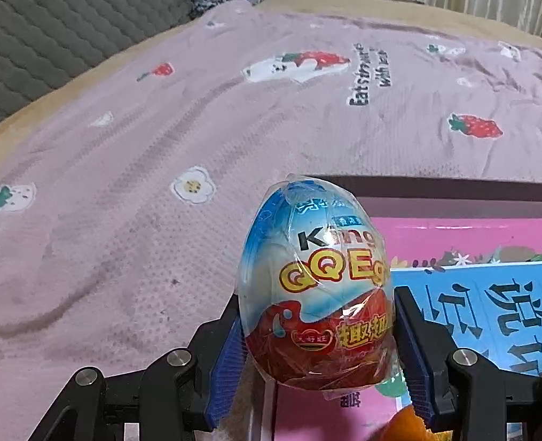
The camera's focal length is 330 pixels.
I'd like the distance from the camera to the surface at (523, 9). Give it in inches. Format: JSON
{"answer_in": 66.4}
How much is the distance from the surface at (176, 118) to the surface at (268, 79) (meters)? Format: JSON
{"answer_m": 0.143}
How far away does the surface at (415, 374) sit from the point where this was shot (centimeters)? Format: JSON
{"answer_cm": 7.7}
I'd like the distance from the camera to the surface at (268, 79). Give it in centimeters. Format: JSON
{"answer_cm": 40.9}
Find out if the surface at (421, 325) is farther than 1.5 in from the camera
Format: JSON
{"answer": true}
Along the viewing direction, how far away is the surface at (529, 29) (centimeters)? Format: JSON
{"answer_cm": 177.9}
